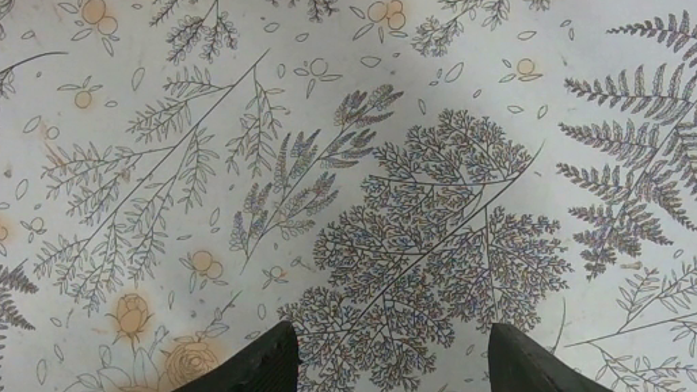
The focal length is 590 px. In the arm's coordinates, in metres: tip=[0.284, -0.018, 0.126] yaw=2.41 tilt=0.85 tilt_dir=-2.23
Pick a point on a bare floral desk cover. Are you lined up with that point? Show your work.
Bare floral desk cover: at (581, 136)
Where the gripper would land if lowered vertically: (421, 298)
Error right in the image ≈ 0.073 m
Error up in the image ≈ 0.073 m
Image right, in the arm's axes = (cos(yaw), sin(yaw)) = (cos(2.41), sin(2.41)) = (-0.744, 0.668)
Image up, in the arm's axes = (-sin(yaw), cos(yaw)) = (-0.668, -0.744)
Move = error right × image right + error up × image up = 0.073 × (-0.744, 0.668) + 0.073 × (-0.668, -0.744) = (-0.103, -0.006) m
Target = tip + move = (0.284, -0.018) + (-0.103, -0.006) = (0.181, -0.024) m
Distance to move = √((-0.103)² + (-0.006)²) = 0.103 m
Lined up (within 0.02 m)? 0.103 ≥ 0.02, so no
